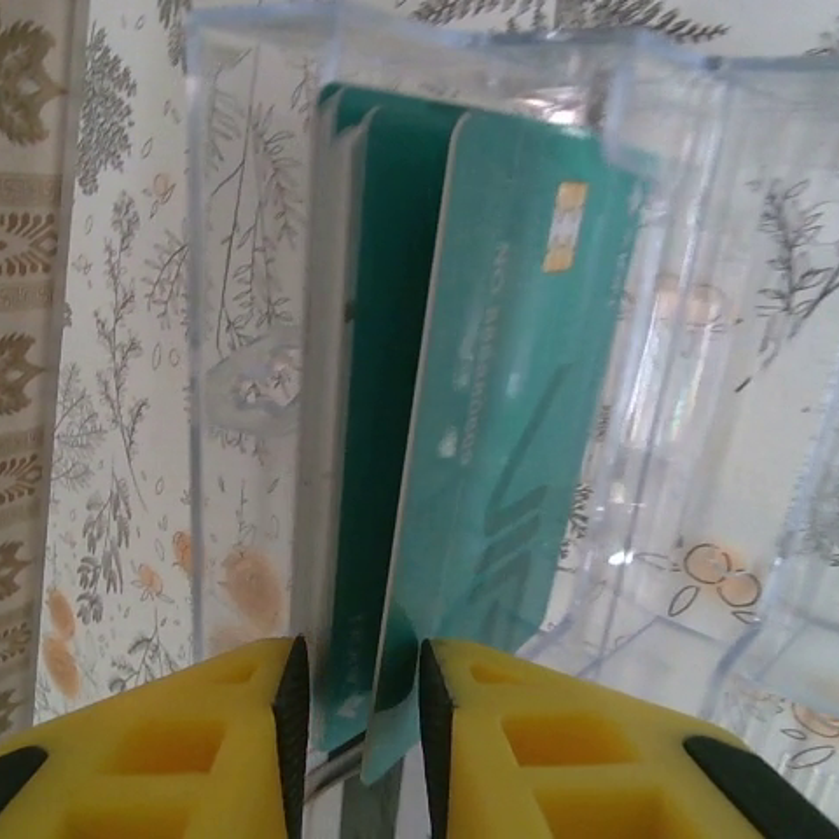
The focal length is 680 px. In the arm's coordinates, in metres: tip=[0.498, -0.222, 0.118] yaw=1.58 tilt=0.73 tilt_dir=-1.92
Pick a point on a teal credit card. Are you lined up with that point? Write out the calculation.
Teal credit card: pixel (537, 235)
Where the gripper would land if lowered vertically: (363, 669)
Offset right in the picture ~ 0.017 m
Offset up in the picture ~ 0.058 m
Picture right, in the arm's axes = (cos(yaw), sin(yaw)) = (cos(1.58), sin(1.58)) = (-0.009, 1.000)
Picture up, in the arm's axes = (-sin(yaw), cos(yaw)) = (-1.000, -0.009)
Move = offset right * picture right + offset up * picture up = 0.017 * (-0.009, 1.000) + 0.058 * (-1.000, -0.009) = (-0.058, 0.016) m
Target = tip + move = (0.498, -0.222) + (-0.058, 0.016) = (0.440, -0.206) m
Length of the move = sqrt((-0.058)**2 + 0.016**2) = 0.060 m
Lined up (within 0.02 m)? 0.060 >= 0.02, so no
